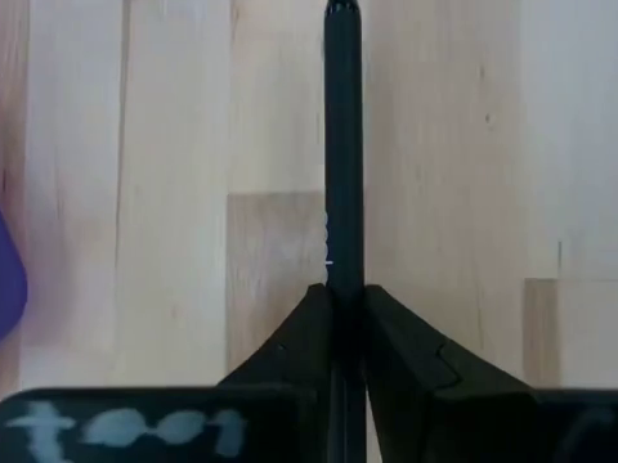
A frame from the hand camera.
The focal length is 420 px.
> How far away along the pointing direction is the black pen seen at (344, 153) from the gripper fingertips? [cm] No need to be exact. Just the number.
1
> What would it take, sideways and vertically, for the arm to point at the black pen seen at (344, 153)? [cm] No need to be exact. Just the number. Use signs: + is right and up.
0, 4
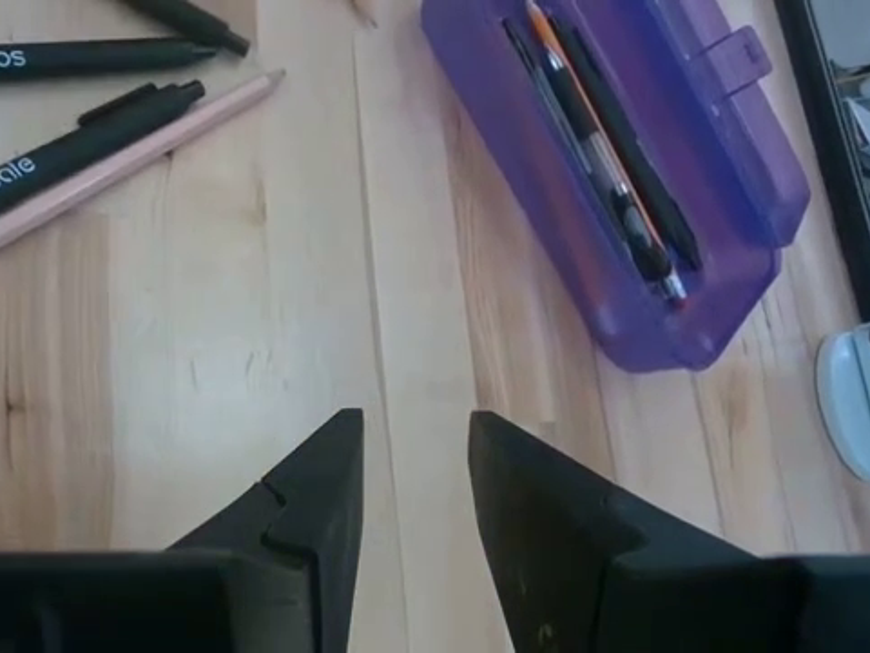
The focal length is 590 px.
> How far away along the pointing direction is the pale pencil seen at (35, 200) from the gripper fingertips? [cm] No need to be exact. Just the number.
7
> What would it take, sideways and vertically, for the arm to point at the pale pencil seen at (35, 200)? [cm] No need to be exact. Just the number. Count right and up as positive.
-10, 3
